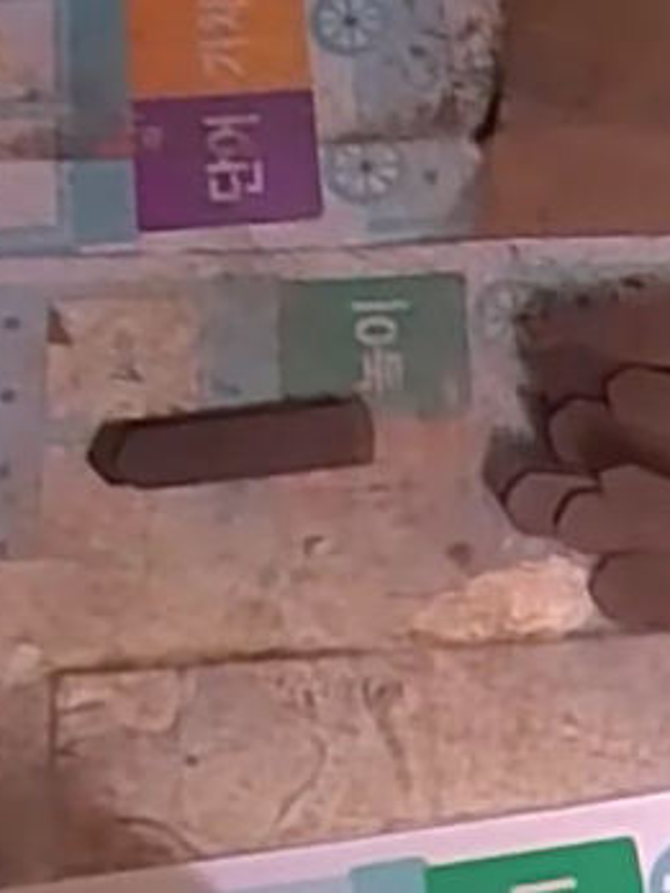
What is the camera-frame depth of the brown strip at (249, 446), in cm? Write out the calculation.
Edges: (87, 460), (372, 426)
Physical size parallel to the image plane ≈ 12.4 cm
Size in the image = sqrt((372 - 87)^2 + (460 - 426)^2) = 287 px
Focal length ≈ 1580 px
Distance from the camera = focal length * physical size / size in the image = 1580 * 12.4 / 287 = 68.3 cm
